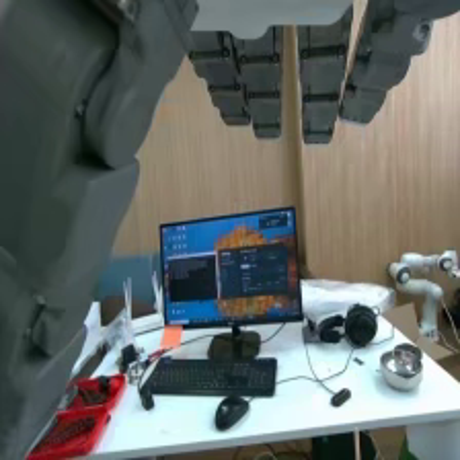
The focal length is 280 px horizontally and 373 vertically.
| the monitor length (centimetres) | 54 |
